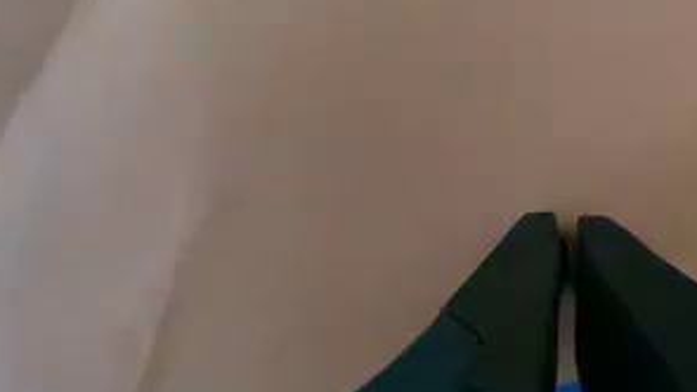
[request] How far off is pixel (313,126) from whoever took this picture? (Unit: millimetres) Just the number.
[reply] 105
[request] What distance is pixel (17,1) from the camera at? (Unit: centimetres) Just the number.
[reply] 10.4
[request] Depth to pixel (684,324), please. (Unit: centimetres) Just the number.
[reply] 6.9
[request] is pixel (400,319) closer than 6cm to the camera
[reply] No
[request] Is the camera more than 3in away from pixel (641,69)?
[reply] Yes
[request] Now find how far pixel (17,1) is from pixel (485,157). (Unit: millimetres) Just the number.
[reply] 64
